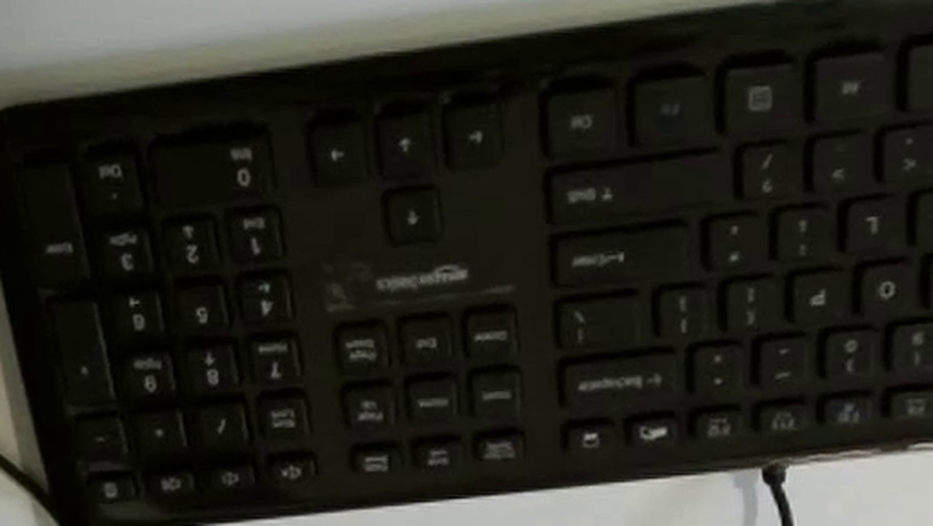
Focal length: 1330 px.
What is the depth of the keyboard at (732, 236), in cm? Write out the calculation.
Real span ≈ 13.5 cm
Endpoints: (704, 11), (761, 462)
Span in the image = √((761 - 704)² + (462 - 11)²) = 455 px
Distance from the camera = focal length × real span / span in the image = 1330 × 13.5 / 455 = 39.5 cm
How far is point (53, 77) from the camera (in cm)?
38.4
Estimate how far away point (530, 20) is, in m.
0.371
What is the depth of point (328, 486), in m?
0.418
